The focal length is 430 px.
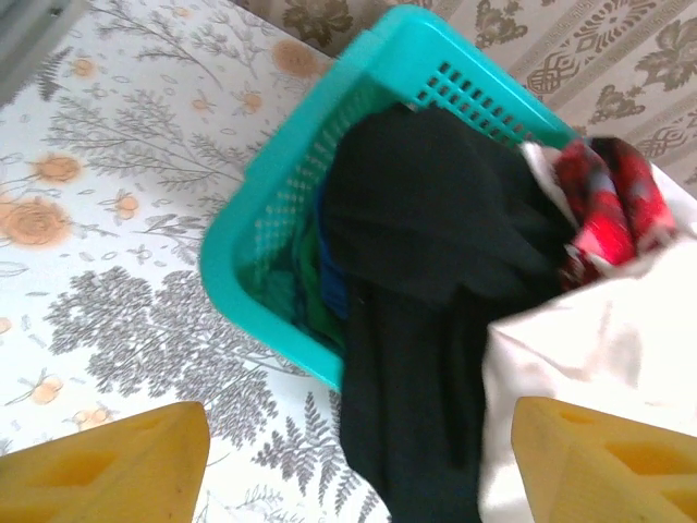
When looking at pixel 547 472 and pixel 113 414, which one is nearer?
pixel 547 472

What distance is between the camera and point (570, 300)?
0.18 m

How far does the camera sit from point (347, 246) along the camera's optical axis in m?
0.20

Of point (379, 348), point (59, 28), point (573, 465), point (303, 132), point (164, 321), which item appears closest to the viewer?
point (573, 465)

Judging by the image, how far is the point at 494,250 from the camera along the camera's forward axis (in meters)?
0.19

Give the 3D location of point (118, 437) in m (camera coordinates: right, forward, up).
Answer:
(-0.041, 0.074, -0.031)

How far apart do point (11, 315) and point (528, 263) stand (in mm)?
271

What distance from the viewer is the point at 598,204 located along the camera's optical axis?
0.21m

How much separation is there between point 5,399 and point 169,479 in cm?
20.6

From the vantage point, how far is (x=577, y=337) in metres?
0.18

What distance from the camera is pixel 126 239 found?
268 mm

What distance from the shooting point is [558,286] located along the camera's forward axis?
201 mm

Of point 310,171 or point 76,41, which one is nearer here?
point 310,171

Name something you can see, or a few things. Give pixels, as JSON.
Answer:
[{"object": "teal plastic mesh basket", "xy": [415, 44]}]

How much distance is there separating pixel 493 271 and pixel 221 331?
174mm

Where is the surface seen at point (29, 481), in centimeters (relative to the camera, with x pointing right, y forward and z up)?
(-4.8, 6.2, -3.2)

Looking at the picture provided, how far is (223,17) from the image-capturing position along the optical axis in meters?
0.36

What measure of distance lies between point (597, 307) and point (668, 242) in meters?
0.05
